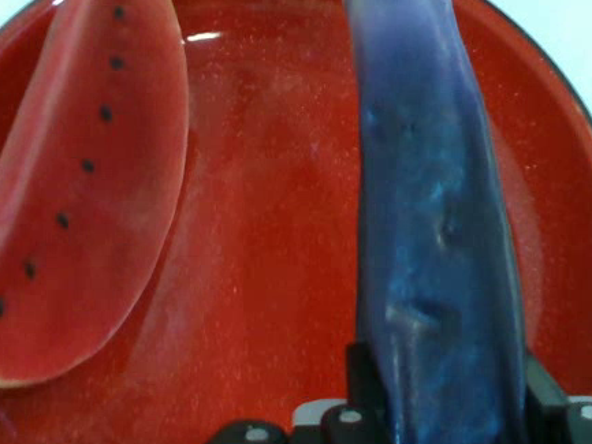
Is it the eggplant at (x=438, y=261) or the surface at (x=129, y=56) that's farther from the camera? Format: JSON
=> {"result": "surface at (x=129, y=56)"}
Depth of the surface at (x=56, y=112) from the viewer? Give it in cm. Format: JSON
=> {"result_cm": 24.1}
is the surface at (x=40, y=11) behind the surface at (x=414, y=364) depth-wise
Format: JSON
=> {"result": true}
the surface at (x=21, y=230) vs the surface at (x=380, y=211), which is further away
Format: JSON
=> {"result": "surface at (x=21, y=230)"}
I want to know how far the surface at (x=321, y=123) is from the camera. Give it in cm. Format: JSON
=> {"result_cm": 32.4}
